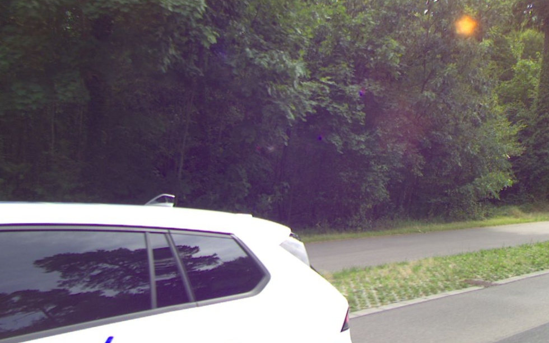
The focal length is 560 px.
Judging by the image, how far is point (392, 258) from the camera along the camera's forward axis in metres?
10.8

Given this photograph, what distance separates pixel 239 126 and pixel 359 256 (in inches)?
156

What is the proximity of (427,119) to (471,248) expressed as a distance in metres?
7.47

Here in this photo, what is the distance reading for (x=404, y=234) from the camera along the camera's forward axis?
15288 millimetres

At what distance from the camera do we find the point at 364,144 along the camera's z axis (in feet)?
50.9

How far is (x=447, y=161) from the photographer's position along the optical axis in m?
19.5

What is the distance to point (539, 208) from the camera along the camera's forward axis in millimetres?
27105

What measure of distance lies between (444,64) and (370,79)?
263 centimetres

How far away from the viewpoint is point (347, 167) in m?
15.5

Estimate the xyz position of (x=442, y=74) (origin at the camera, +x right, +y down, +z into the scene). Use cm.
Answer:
(482, -269, 1607)

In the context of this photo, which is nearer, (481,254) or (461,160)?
(481,254)

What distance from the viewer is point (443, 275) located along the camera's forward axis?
909 cm

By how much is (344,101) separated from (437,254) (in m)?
6.00

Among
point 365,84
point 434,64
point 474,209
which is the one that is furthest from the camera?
point 474,209

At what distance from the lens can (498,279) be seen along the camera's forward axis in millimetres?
9062

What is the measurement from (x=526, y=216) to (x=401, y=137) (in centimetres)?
700

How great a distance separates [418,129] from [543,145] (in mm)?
13828

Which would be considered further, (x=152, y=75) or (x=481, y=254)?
(x=152, y=75)

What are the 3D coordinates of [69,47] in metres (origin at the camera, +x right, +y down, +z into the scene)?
(-3.64, -2.11, 9.89)

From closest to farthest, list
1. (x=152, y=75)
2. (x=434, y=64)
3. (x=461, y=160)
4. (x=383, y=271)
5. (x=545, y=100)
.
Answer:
(x=383, y=271), (x=152, y=75), (x=434, y=64), (x=461, y=160), (x=545, y=100)

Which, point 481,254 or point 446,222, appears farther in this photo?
point 446,222

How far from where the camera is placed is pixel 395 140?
55.8ft

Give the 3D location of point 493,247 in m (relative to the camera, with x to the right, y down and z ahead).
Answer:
(4.86, 1.62, 12.34)
